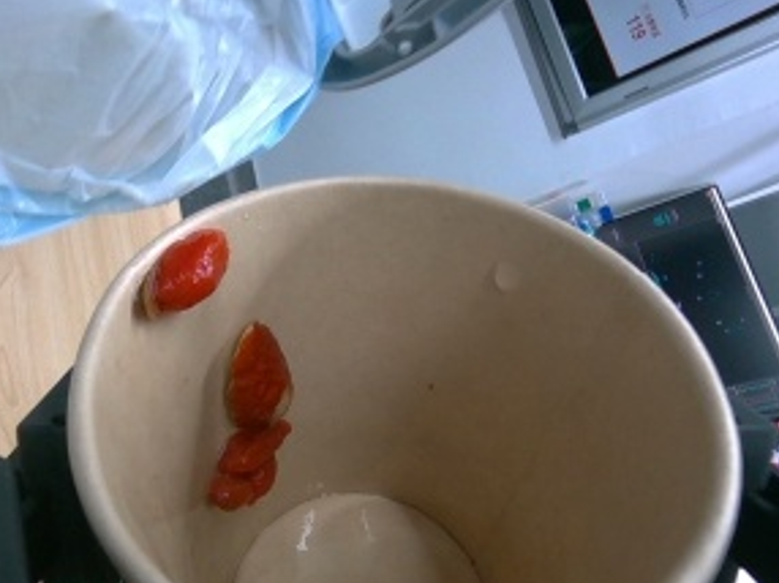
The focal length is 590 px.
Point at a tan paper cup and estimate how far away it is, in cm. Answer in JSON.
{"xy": [497, 505], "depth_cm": 12.0}
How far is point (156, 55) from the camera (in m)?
0.150
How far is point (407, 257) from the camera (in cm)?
10.4
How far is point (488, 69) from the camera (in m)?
1.416
